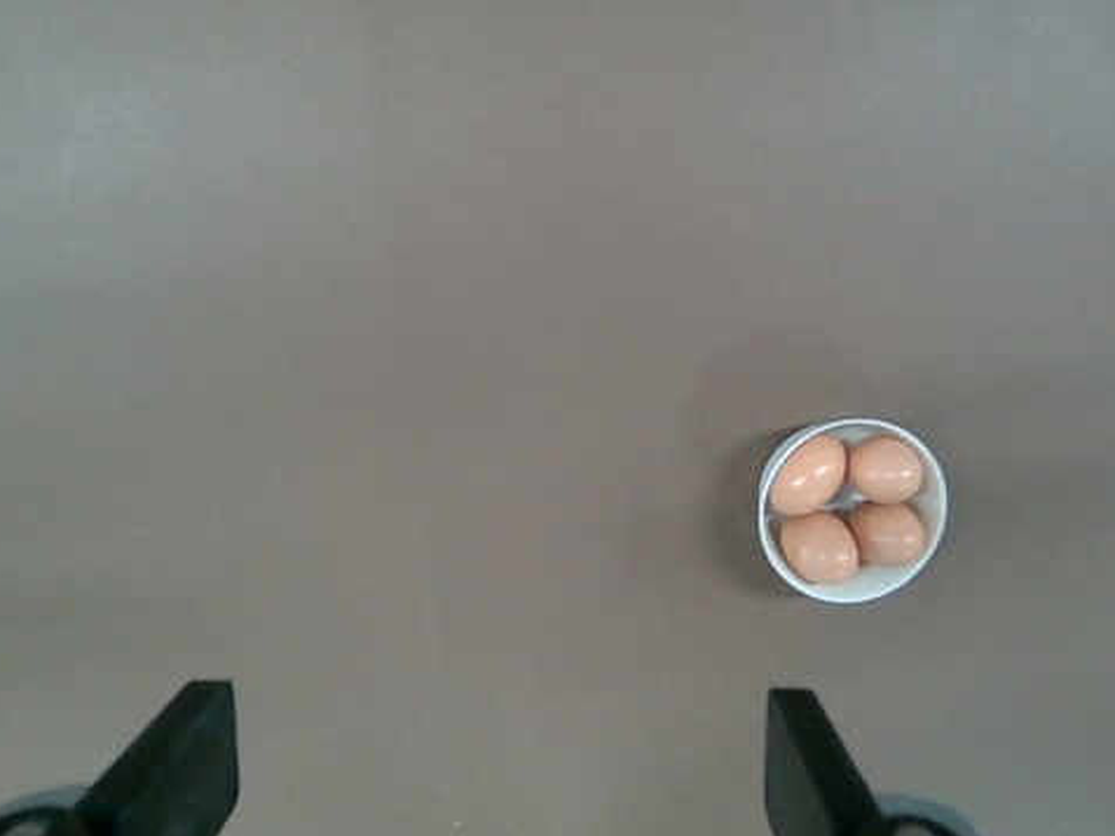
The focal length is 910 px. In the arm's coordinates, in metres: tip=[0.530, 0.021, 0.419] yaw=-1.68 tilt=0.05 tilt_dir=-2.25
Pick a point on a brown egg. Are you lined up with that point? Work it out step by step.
Brown egg: pixel (821, 549)
Going straight down, the gripper lands at: (516, 375)
Gap right in the picture ~ 0.184 m
Gap up in the picture ~ -0.104 m
Picture right, in the arm's axes = (cos(yaw), sin(yaw)) = (cos(-1.68), sin(-1.68)) = (-0.109, -0.994)
Picture up, in the arm's axes = (-sin(yaw), cos(yaw)) = (0.994, -0.109)
Move = gap right * picture right + gap up * picture up = 0.184 * (-0.109, -0.994) + (-0.104) * (0.994, -0.109) = (-0.123, -0.172) m
New position = tip + move = (0.530, 0.021) + (-0.123, -0.172) = (0.407, -0.151) m
Distance to move = sqrt((-0.123)**2 + (-0.172)**2) = 0.211 m
Lined up (within 0.02 m)? 0.211 >= 0.02, so no
